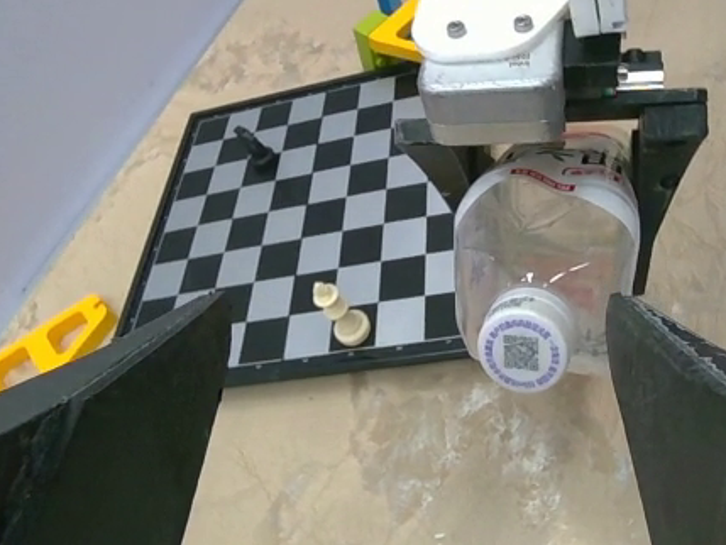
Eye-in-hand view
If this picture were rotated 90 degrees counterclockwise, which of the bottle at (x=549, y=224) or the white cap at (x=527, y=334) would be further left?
the bottle
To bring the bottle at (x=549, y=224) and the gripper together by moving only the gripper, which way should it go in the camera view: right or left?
right
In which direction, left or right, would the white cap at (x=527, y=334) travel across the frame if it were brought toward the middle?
left
